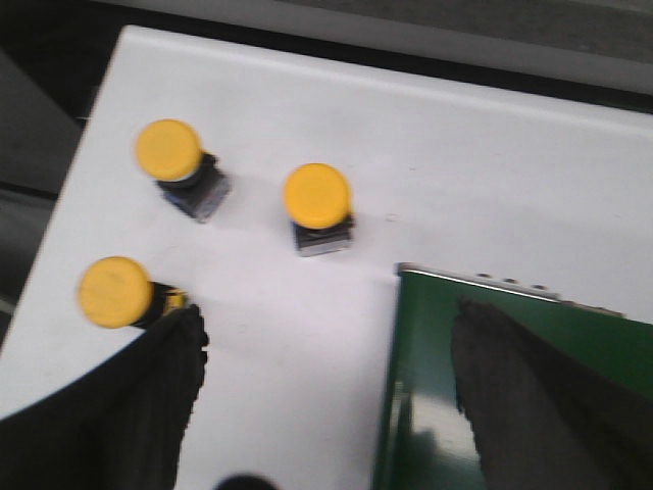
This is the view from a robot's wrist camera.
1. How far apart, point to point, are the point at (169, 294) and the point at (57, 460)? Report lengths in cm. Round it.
24 centimeters
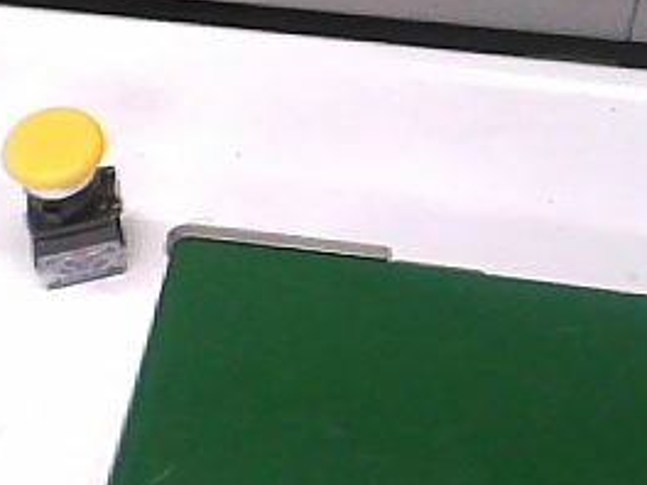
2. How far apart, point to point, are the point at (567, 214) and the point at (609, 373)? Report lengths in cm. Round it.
13 centimeters
